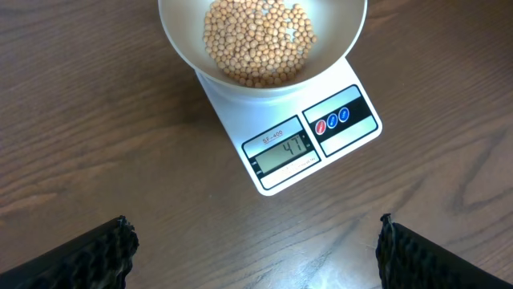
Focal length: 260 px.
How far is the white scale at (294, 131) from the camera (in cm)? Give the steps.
Real size ≈ 15.2 cm
Edge pixels: (229, 137), (353, 71)
Size in the image = √((353 - 229)² + (137 - 71)²) = 140 px
Depth = focal length · real size / size in the image = 260 · 15.2 / 140 = 28.2 cm
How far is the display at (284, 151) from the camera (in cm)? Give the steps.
Real size ≈ 5.0 cm
Edge pixels: (260, 165), (302, 142)
Size in the image = √((302 - 260)² + (165 - 142)²) = 48 px
Depth = focal length · real size / size in the image = 260 · 5.0 / 48 = 27.1 cm
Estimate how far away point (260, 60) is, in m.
0.257
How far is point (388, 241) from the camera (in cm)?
9.4
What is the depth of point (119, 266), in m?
0.091
